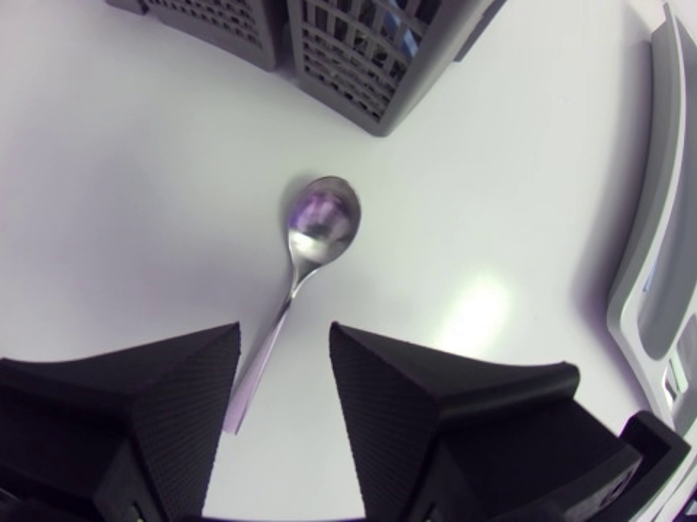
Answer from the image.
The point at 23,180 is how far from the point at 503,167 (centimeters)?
28 cm

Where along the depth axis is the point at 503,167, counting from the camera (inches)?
6 in

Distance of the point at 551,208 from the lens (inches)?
6 in

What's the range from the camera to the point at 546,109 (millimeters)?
155 mm

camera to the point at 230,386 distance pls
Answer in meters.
0.12 m

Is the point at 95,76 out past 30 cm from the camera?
no

